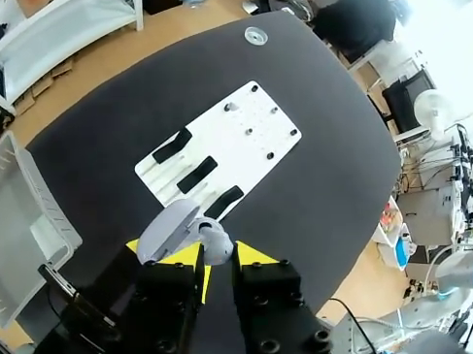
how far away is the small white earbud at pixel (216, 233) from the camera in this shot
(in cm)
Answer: around 11.4 cm
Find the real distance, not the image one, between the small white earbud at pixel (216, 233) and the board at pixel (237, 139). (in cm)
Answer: around 27.4 cm
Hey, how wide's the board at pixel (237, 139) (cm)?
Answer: around 15.9 cm
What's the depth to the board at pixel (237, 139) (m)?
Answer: around 0.370 m
